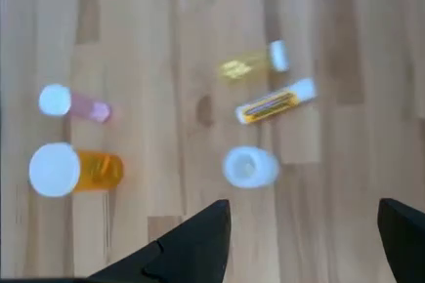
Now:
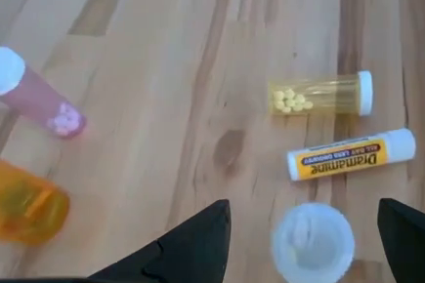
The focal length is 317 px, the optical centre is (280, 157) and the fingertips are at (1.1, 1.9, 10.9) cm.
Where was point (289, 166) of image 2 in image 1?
[239, 117]
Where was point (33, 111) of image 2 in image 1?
[80, 113]
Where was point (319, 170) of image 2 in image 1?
[258, 115]
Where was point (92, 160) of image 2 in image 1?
[124, 133]
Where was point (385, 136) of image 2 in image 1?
[295, 86]
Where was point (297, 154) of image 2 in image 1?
[242, 109]
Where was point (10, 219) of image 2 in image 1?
[94, 177]
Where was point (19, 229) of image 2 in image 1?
[101, 181]
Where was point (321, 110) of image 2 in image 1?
[257, 70]
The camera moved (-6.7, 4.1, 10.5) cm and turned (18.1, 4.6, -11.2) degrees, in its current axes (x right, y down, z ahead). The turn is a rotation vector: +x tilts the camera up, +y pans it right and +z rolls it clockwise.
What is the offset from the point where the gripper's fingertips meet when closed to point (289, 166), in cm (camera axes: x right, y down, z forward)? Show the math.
In image 1: (239, 117)
Lens distortion: small
Without the rotation = (239, 117) rotated by (-18.1, -4.6, 11.2) degrees = (211, 208)
Disparity in x = 211 - 289 = -78 px
Pixels from centre = 211 - 280 = -69 px
Depth = (focal length * move right - pixels from centre * move ahead) / disparity = (317 * (-6.7) - (-69) * 10.5) / (-78) = (-2123.9 - (-724.5)) / (-78) = -1399.4 / (-78) = 17.9 cm
Right of the camera = (x - centre x) * depth / focal length = (289 - 280) * 17.9 / 317 = 0.5 cm
Down from the camera = (y - centre y) * depth / focal length = (166 - 157) * 17.9 / 317 = 0.5 cm
From the fingertips = (right, down, depth) - fingertips = (0.5, 0.5, 17.9) - (1.1, 1.9, 10.9) = (-0.6, -1.4, 7.0) cm
Is that point where the fingertips would close? no
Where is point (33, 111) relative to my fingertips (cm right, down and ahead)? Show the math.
In image 1: (80, 113)
Lens distortion: small
Without the rotation = (80, 113) rotated by (-18.1, -4.6, 11.2) degrees = (49, 171)
Disparity in y = 171 - 111 = 60 px
Pixels from centre = 171 - 157 = 14 px
Depth = (focal length * move down - pixels from centre * move ahead) / disparity = (317 * 4.1 - 14 * 10.5) / 60 = (1299.7 - 147) / 60 = 1152.7 / 60 = 19.2 cm
Right of the camera: about -15.2 cm
Down from the camera: about -2.8 cm
From the fingertips = (right, down, depth) - fingertips = (-15.2, -2.8, 19.2) - (1.1, 1.9, 10.9) = (-16.3, -4.7, 8.3) cm
Is that point where the fingertips would close? no
